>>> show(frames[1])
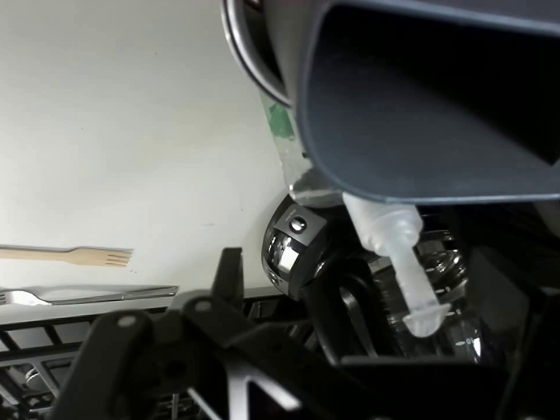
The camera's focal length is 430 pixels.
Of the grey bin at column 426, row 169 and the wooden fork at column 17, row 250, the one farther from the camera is the wooden fork.
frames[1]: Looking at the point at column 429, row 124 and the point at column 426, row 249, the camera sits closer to the point at column 429, row 124.
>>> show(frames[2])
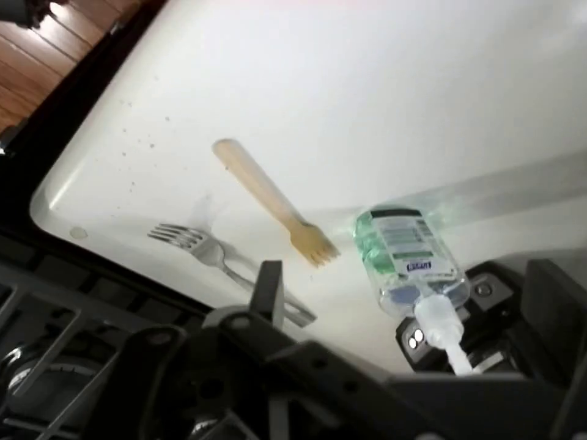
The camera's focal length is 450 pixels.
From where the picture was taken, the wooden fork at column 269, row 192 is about 0.380 metres away.
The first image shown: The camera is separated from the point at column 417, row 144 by 0.138 metres.
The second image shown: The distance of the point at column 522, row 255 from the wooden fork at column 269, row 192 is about 0.280 metres.
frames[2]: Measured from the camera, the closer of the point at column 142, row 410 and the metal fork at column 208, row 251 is the point at column 142, row 410.
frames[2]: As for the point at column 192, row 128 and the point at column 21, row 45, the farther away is the point at column 21, row 45.
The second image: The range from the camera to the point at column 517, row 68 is 0.340 metres.
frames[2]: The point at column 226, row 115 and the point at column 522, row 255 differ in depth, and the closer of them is the point at column 226, row 115.
